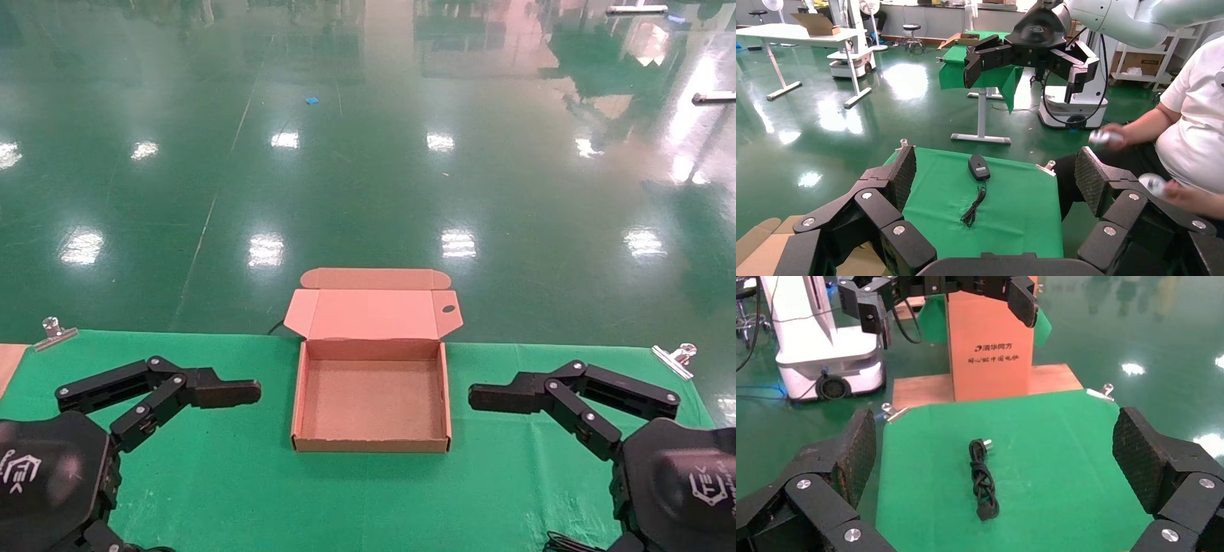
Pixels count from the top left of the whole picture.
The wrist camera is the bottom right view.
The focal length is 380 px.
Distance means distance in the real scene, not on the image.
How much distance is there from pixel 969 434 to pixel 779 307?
0.601 m

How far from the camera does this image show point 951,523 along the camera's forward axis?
67.0cm

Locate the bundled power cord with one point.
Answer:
(984, 483)

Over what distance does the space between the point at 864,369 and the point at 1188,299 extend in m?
1.465

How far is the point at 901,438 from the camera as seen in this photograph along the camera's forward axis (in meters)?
0.861

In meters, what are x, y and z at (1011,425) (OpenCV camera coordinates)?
(0.076, 0.026, 0.902)

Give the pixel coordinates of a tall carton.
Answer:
[990, 336]

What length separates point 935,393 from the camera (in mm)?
1094

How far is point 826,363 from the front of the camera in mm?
1072

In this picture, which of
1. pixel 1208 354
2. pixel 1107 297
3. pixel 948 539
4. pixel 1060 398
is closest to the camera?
pixel 948 539

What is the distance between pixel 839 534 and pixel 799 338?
3.526 ft

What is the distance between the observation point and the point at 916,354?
1.376 meters

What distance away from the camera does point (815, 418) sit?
1092 mm

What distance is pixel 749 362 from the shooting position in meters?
1.396

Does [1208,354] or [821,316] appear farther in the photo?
[1208,354]

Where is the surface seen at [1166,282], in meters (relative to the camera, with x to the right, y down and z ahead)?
(0.955, -0.674, 1.904)

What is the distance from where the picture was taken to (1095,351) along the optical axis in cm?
129.8

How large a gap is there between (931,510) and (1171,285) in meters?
1.776

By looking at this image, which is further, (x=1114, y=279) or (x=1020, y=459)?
(x=1114, y=279)
